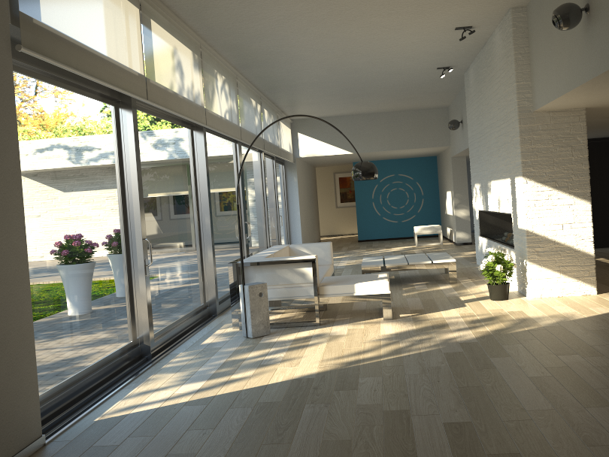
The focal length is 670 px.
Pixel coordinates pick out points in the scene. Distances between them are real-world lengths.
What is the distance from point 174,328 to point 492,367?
9.95ft

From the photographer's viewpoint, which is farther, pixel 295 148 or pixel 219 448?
pixel 295 148

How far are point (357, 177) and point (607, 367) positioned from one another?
3.34 meters

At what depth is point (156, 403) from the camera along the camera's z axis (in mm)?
4186

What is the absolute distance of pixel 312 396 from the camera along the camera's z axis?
4.05 metres

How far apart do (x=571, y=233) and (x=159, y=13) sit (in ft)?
15.1

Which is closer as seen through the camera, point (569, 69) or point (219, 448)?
point (219, 448)

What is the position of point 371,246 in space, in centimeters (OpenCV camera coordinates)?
(165, 44, 1643)

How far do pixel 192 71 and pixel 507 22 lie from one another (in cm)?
337

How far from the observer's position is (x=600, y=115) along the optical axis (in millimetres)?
7670

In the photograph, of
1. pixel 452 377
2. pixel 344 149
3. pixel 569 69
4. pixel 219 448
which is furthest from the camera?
pixel 344 149

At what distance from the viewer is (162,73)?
19.3 ft

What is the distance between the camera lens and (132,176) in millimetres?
5455

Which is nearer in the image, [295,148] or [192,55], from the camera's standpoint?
[192,55]

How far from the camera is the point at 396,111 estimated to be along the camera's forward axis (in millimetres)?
14596

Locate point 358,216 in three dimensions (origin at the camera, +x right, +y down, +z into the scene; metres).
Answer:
(1.48, -0.34, 18.22)

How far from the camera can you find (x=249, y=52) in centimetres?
814

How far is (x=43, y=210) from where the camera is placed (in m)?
4.17

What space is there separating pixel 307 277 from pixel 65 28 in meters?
3.24

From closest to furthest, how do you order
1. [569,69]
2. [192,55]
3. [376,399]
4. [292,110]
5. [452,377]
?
[376,399] < [452,377] < [569,69] < [192,55] < [292,110]

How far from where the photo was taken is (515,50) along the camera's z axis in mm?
6838

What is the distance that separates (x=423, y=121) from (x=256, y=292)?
9.53m

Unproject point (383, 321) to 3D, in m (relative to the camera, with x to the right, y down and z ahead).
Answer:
(0.75, 0.88, 6.32)
